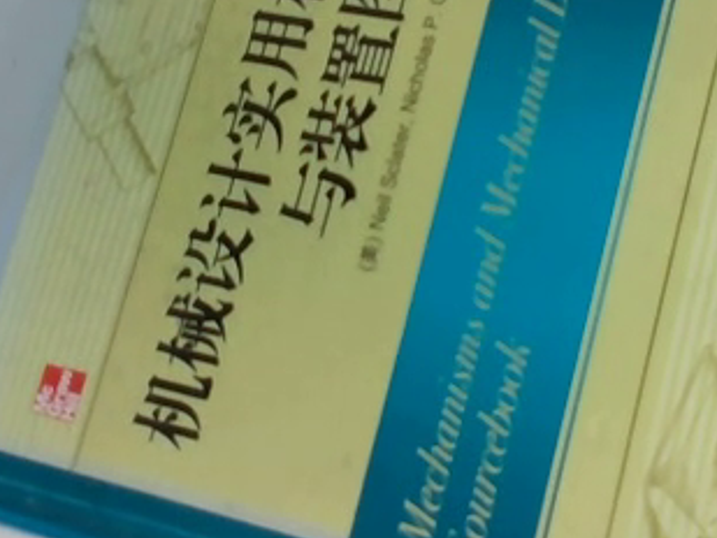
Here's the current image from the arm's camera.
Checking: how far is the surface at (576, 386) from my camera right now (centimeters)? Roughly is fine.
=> 32 cm
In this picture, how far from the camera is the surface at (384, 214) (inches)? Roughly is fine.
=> 13 in
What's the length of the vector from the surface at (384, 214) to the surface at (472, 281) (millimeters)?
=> 28 mm
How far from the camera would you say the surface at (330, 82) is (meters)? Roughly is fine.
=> 0.35 m
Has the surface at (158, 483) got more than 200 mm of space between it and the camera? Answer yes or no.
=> Yes
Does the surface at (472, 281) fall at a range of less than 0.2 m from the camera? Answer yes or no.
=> No
